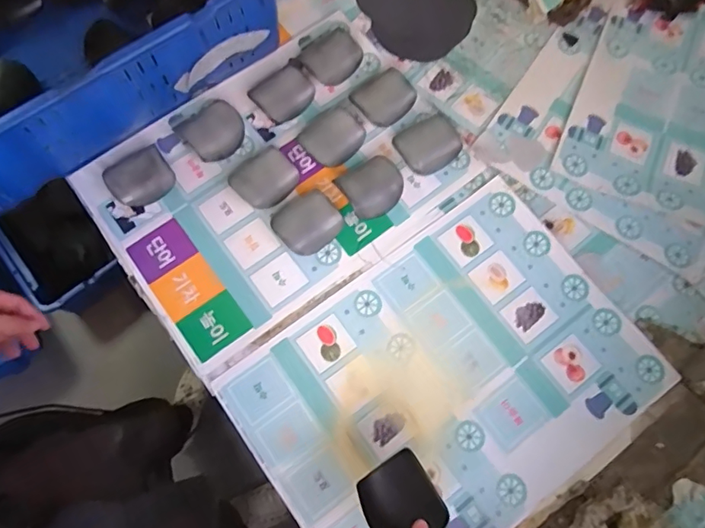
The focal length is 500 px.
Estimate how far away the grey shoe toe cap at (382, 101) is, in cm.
79.9
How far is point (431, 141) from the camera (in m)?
0.758
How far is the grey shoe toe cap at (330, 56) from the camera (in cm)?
82.4
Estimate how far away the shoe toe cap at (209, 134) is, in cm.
78.1
